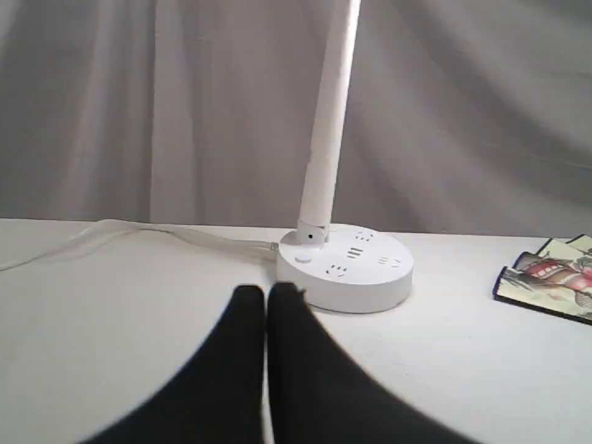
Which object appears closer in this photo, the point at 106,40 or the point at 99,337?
the point at 99,337

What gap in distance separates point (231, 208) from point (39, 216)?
0.519 metres

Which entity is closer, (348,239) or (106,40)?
(348,239)

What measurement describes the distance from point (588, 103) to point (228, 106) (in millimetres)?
957

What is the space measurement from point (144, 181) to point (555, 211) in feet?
3.776

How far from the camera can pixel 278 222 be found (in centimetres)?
149.6

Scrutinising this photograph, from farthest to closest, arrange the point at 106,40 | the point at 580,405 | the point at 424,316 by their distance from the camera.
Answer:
the point at 106,40 → the point at 424,316 → the point at 580,405

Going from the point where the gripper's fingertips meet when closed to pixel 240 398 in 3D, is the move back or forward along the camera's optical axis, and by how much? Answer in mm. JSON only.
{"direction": "back", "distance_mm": 50}

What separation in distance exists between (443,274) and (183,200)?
957mm

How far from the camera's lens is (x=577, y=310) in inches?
23.04

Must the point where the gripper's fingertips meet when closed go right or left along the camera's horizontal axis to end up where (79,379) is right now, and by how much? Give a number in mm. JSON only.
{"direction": "left", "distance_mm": 163}

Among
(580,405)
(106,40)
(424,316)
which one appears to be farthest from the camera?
(106,40)

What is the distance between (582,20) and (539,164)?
388 millimetres

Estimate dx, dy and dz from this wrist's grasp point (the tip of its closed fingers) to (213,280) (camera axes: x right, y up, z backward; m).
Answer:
(-0.082, -0.040, -0.469)

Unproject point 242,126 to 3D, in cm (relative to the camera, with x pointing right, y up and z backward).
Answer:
(-13.9, 24.8, -141.6)

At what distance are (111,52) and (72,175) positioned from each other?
33.8 cm

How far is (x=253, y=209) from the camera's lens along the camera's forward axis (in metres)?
1.485

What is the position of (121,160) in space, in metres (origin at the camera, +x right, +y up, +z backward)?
(-0.458, 0.162, -1.425)

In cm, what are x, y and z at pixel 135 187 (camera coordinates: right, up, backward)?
(-42.6, 9.2, -144.9)

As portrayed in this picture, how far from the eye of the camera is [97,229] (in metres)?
0.686

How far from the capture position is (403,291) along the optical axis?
1.885 ft

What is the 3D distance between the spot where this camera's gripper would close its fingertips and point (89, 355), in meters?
0.387

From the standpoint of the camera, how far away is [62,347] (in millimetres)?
469

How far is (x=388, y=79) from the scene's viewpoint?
1.452m

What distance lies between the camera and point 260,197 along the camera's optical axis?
147.5cm

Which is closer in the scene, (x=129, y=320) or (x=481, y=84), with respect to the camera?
(x=129, y=320)

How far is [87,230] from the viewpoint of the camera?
26.72 inches
